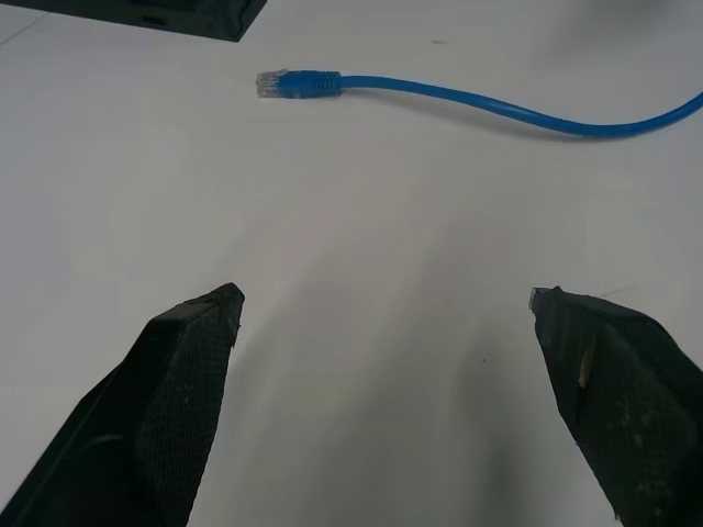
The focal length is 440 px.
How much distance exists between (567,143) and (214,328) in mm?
164

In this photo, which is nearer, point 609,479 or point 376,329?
point 609,479

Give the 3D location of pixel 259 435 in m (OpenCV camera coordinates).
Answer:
(-0.028, 0.052, 0.131)

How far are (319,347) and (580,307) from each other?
0.088m

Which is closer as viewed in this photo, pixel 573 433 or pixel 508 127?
pixel 573 433

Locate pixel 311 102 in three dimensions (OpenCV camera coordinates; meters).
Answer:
(-0.019, -0.078, 0.205)

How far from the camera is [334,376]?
0.142 m

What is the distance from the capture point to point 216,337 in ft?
0.286

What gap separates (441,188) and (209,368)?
123 millimetres

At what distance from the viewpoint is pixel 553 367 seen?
0.089 m

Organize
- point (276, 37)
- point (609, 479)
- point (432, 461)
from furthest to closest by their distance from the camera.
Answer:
point (276, 37), point (432, 461), point (609, 479)

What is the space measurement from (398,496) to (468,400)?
3.5cm

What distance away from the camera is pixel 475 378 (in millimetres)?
136

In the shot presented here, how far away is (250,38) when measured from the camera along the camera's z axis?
23.6 centimetres

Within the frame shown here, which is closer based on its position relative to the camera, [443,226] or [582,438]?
[582,438]

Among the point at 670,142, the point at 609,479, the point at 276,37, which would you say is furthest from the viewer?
the point at 276,37

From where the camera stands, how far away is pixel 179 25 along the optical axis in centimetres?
24.0

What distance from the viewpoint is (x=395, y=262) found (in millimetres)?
160

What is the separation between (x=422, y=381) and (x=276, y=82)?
15.6cm

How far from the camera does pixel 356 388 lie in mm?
139

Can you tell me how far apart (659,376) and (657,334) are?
0.036 ft

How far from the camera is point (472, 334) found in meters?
0.143

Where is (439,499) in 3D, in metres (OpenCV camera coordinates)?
(0.025, 0.066, 0.121)
